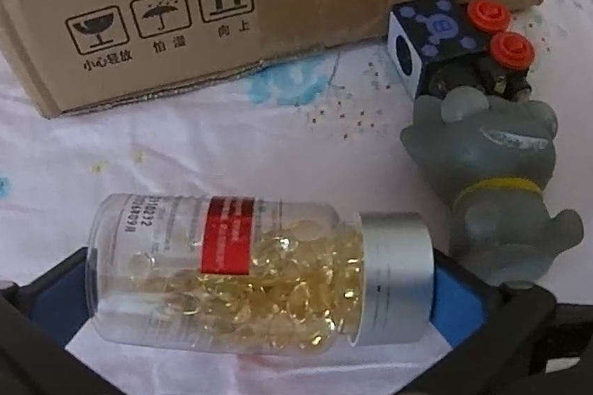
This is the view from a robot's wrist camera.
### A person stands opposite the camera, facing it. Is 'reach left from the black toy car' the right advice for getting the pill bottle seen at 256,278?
No

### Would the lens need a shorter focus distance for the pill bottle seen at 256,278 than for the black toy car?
Yes

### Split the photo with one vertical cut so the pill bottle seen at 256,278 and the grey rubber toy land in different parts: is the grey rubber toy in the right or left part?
Right

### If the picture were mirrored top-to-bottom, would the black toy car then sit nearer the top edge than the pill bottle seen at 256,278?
No

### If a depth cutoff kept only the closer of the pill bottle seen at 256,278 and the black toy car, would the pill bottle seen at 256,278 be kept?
Yes

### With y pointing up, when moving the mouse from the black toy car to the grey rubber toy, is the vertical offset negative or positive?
Negative

